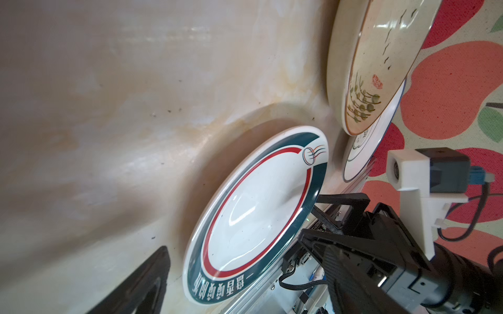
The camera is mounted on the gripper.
How far is the lettered plate at x=257, y=211 from where the fingertips are?
approx. 75 millimetres
